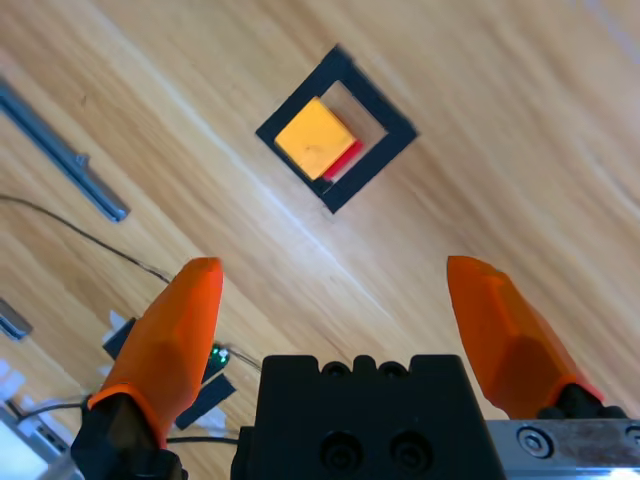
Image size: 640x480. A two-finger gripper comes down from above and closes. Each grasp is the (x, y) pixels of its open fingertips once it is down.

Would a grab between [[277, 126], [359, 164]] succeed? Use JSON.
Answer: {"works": true}

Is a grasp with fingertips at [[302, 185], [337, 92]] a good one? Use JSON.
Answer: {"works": true}

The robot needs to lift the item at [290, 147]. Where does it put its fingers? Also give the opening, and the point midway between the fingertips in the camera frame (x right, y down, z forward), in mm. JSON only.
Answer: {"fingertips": [[290, 170], [349, 111]], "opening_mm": 62, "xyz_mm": [0, -81, 297]}

